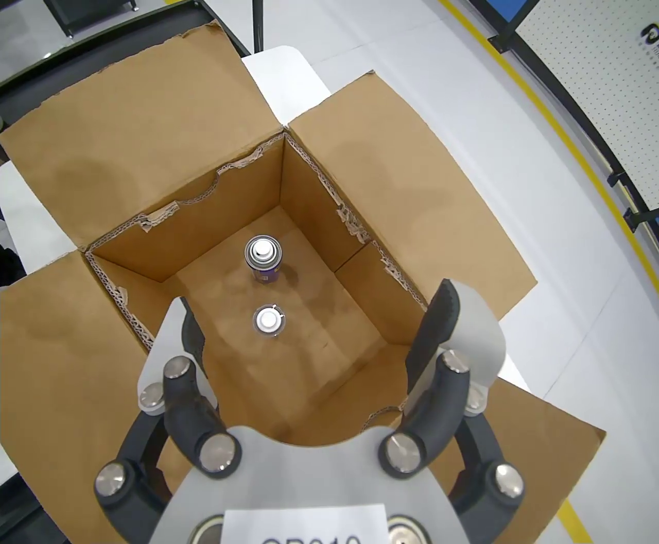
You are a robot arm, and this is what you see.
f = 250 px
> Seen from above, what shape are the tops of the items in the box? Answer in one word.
Round
> Tell me: the spot at (102, 234) or the open cardboard box at pixel (438, 207), which is nearer the camera?
The spot at (102, 234).
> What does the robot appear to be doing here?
It seems to be reaching into a cardboard box to pick up or place items.
> Straight-line distance, the spot at (353, 117) to the spray can at pixel (264, 255), in cm?
18.3cm.
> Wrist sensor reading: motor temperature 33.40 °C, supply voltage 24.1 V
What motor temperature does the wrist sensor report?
33.40 °C
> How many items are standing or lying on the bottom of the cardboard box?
There are two items on the bottom of the box.
> Which one is closer to the lens, the spot at (490, 18) or the spray can at pixel (264, 255), in this image?
The spray can at pixel (264, 255).
